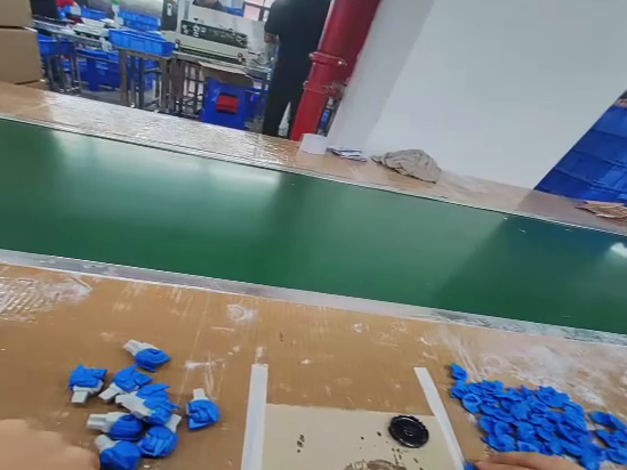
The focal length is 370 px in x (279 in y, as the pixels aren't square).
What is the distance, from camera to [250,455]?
0.236 m

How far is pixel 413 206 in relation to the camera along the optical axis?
1.528 m

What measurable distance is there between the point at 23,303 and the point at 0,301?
0.87 inches

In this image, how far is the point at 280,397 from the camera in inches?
11.61

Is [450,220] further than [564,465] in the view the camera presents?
Yes

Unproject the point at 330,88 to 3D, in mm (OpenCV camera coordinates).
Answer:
(63, -866, 1922)

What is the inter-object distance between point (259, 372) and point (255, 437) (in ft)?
0.249

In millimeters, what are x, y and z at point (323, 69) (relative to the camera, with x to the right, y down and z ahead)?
(28, -911, 1805)

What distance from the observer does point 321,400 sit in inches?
11.95

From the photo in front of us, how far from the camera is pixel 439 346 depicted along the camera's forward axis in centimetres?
42.6

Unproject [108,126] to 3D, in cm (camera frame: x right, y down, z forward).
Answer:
(-52.7, -36.0, 97.9)

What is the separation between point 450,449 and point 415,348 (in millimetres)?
144

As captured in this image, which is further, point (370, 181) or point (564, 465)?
point (370, 181)

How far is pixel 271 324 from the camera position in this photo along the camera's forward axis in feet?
1.268

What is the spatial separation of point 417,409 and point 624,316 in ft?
5.790

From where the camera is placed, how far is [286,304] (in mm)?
428

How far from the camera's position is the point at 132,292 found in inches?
14.95

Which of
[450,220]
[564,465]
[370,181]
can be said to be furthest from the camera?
[450,220]

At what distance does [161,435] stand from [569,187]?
2.299 meters

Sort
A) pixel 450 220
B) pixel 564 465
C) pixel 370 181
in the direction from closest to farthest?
pixel 564 465 → pixel 370 181 → pixel 450 220

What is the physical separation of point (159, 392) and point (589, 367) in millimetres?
529

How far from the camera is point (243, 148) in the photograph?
1082 millimetres
